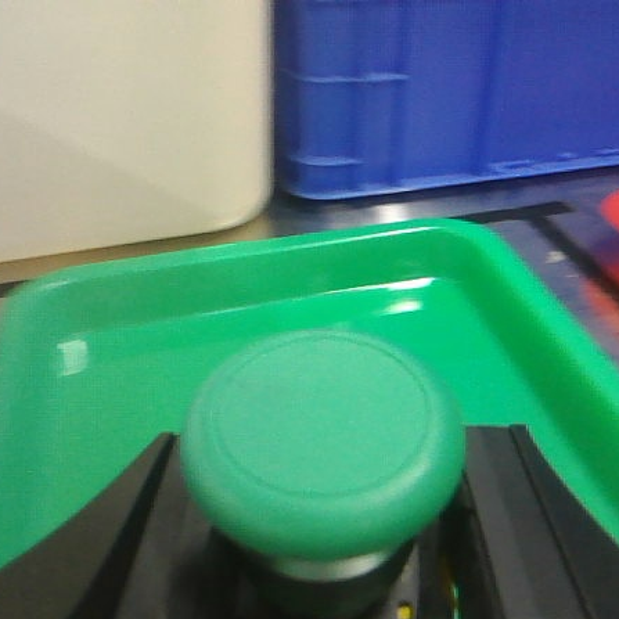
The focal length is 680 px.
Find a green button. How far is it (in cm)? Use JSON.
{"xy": [324, 442], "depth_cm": 8.3}
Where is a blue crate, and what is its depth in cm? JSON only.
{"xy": [407, 93], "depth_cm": 44.7}
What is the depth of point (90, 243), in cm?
41.8
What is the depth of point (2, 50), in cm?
34.3
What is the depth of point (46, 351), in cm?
33.0
